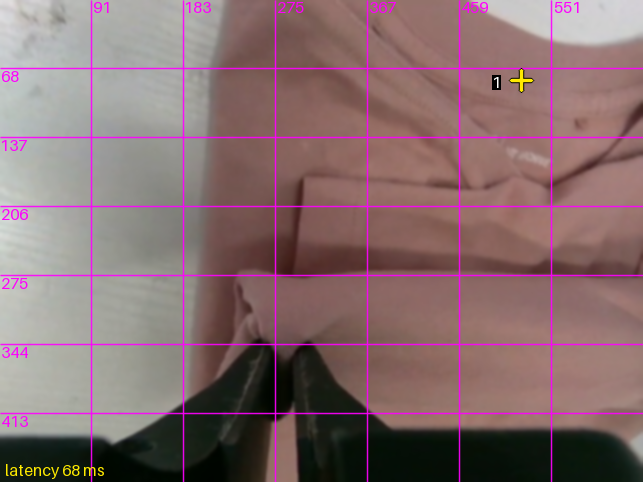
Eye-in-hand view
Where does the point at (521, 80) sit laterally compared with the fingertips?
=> 0.089 m to the right
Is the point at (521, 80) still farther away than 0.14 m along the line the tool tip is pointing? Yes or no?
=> no
